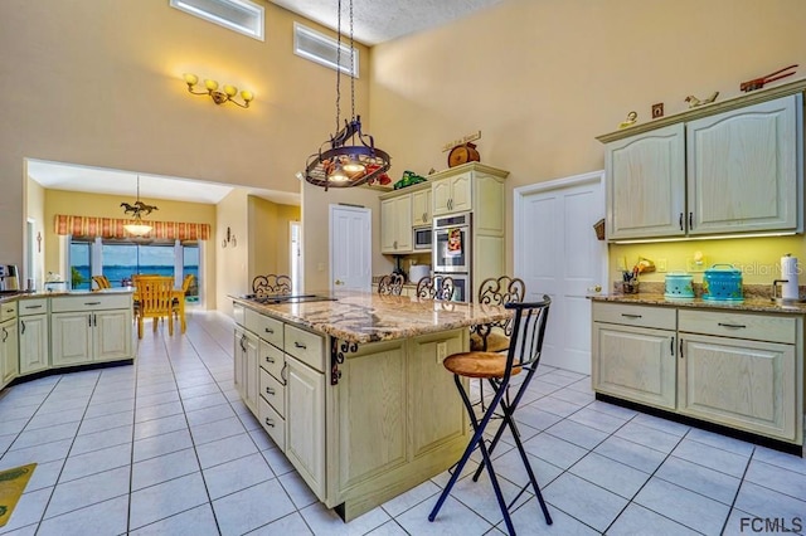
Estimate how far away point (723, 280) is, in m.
2.48
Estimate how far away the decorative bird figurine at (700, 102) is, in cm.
264.6
